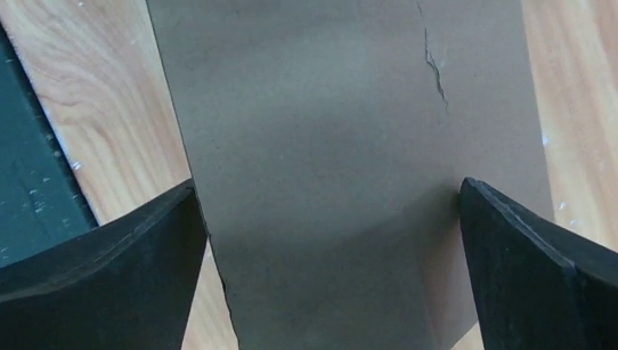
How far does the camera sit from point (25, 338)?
0.068 meters

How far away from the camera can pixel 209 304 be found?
0.238 metres

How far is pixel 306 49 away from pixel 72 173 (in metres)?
0.149

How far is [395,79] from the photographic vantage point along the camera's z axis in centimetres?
13.3

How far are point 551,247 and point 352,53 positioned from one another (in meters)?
0.066

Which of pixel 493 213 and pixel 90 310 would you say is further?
pixel 493 213

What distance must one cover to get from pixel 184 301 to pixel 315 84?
0.220 ft

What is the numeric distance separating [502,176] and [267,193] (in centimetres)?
8.9

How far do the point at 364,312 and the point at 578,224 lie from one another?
0.173 metres

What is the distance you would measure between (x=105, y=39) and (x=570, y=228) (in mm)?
245

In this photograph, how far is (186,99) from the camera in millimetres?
113

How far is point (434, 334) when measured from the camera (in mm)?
142

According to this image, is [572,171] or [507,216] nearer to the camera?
[507,216]

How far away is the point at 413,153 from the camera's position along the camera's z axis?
13.8cm

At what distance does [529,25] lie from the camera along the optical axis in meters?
0.230

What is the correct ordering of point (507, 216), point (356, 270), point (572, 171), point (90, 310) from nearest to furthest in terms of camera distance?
point (90, 310), point (507, 216), point (356, 270), point (572, 171)

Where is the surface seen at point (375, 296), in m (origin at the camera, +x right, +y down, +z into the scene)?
(0.018, 0.032, 0.133)

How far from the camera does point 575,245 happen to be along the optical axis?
0.092 meters

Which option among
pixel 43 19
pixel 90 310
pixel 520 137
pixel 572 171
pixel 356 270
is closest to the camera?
pixel 90 310

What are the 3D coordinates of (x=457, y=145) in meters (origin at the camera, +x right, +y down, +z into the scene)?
(0.046, -0.009, 0.150)

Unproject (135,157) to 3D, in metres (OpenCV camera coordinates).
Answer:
(-0.078, -0.008, 0.223)

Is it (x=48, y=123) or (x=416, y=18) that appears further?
(x=48, y=123)

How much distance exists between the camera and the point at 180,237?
0.130 metres
